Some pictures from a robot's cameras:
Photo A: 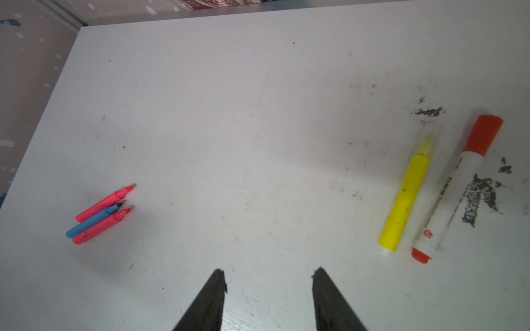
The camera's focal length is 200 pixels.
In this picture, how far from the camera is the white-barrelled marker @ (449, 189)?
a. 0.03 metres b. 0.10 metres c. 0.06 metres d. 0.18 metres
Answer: d
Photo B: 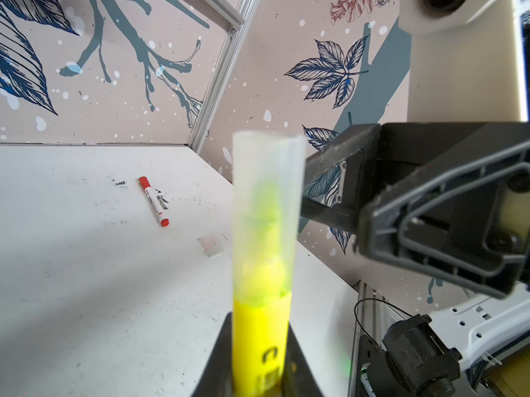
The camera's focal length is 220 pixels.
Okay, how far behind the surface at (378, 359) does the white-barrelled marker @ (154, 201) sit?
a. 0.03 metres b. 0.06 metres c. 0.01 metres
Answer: b
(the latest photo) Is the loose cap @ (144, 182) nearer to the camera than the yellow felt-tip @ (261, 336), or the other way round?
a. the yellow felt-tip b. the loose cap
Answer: a
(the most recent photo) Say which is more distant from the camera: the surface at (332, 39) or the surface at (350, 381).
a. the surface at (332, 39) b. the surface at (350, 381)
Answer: a
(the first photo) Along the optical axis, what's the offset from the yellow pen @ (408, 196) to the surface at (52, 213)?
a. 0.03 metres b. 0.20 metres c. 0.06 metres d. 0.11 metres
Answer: b
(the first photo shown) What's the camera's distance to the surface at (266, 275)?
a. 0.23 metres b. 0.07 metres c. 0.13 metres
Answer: a
